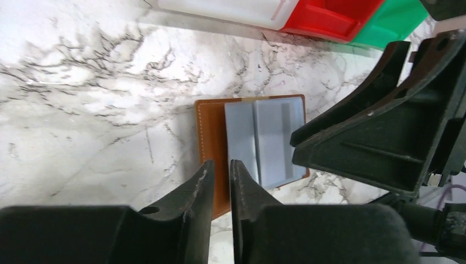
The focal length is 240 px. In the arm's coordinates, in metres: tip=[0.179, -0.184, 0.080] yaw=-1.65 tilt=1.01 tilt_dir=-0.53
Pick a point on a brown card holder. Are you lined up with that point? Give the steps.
Brown card holder: pixel (209, 108)
Spot straight below the gripper: (180, 156)
Offset right in the image: about 0.023 m
Offset up in the image: about 0.042 m
Image right, in the arm's axes = (cos(yaw), sin(yaw)) = (cos(-1.65), sin(-1.65)) = (-0.079, -0.997)
Image up, in the arm's axes = (-sin(yaw), cos(yaw)) = (0.997, -0.079)
Move = offset right * image right + offset up * image up = 0.023 * (-0.079, -0.997) + 0.042 * (0.997, -0.079) = (0.040, -0.026) m
Goal = tip + move = (0.179, -0.184) + (0.040, -0.026) = (0.219, -0.210) m
Length of the move = sqrt(0.040^2 + (-0.026)^2) = 0.048 m
Lined up (within 0.02 m)? 0.048 >= 0.02, so no
